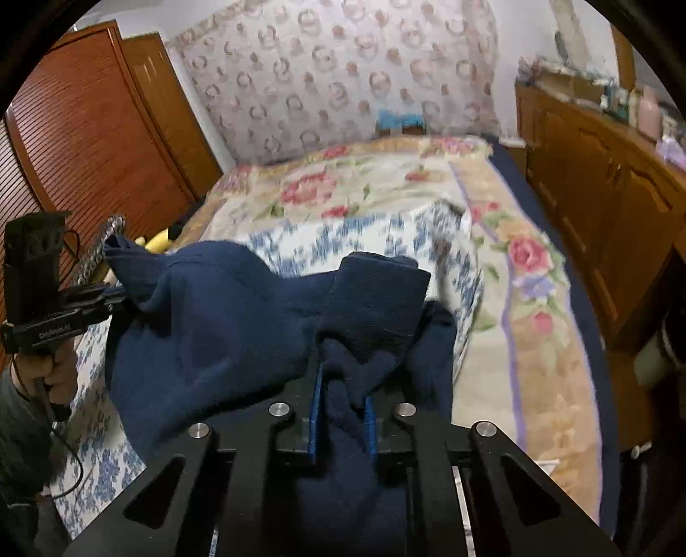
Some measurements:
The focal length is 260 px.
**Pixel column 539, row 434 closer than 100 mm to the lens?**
no

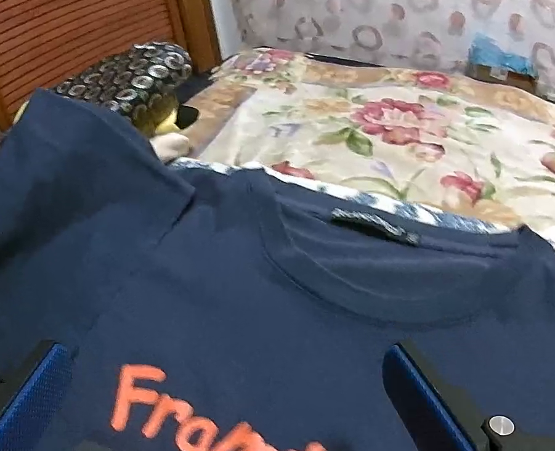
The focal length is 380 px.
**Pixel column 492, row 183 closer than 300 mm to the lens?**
no

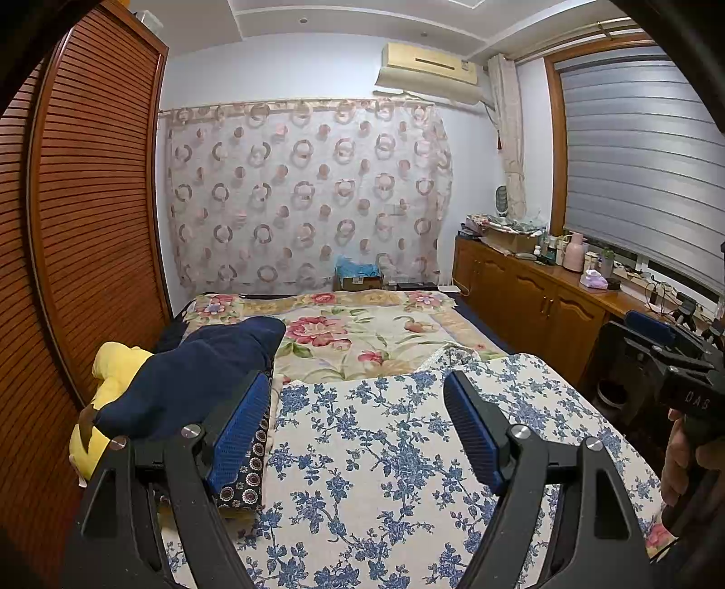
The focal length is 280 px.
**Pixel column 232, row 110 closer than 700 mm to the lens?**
no

